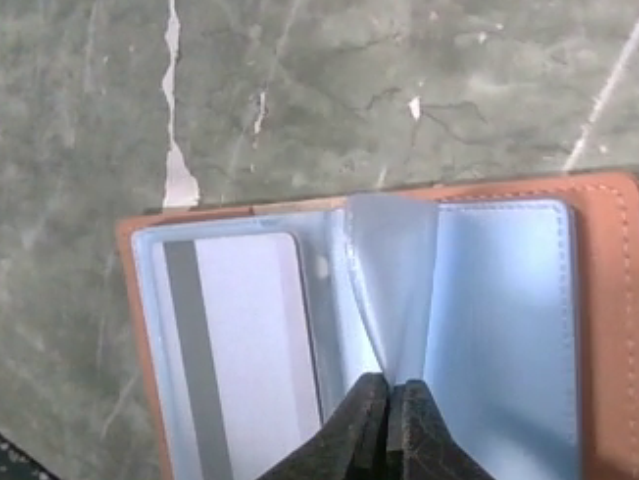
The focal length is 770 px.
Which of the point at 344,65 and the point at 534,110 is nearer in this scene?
the point at 534,110

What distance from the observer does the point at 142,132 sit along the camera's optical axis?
0.23 metres

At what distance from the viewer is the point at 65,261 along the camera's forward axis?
27.7 cm

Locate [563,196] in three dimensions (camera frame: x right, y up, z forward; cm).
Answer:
(4.5, 0.8, 13.9)

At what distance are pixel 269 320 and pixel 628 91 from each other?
0.346ft

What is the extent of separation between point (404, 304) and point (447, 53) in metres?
0.05

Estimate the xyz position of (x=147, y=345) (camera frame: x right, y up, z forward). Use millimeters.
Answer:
(-52, -33, 244)

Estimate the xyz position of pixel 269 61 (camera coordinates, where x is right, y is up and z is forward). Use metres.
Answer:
(-0.011, 0.043, 0.193)

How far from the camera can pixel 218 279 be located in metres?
0.21

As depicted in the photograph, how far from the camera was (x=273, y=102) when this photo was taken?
194mm

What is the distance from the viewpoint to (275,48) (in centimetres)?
19.1

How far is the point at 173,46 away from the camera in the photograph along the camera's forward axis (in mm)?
218

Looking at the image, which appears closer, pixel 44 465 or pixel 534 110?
pixel 534 110

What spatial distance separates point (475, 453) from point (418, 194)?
56mm

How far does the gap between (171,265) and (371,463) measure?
0.439 ft

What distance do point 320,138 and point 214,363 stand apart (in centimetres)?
7.2

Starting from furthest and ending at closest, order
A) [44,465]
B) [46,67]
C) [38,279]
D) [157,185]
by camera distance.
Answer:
[44,465], [38,279], [46,67], [157,185]

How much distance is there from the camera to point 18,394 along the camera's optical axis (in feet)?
1.06

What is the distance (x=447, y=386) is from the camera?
0.522 feet

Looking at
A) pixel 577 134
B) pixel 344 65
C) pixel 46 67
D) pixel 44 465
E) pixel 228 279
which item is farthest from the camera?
pixel 44 465

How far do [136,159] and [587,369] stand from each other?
0.495 ft

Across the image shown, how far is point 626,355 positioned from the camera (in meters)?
0.13

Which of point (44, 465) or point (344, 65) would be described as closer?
point (344, 65)
